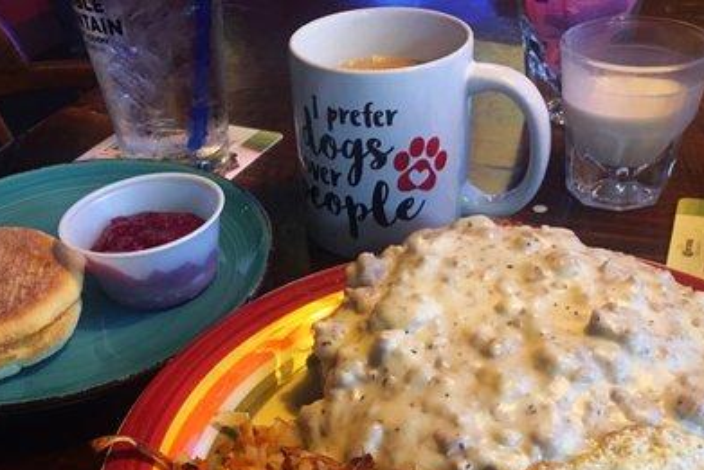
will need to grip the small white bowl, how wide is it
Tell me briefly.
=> Around 6.9 cm across.
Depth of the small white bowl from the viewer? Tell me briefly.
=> Looks like 53.1 cm.
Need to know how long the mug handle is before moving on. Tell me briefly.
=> Roughly 6.4 cm at its longest.
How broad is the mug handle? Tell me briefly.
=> About 4.1 cm, judging by the image.
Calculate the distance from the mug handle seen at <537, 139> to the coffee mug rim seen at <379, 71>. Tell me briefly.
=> I'd say 8.1 cm.
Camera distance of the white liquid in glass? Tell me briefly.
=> Approximately 59.2 cm.
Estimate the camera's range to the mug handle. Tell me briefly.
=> Estimated at 55.2 cm.
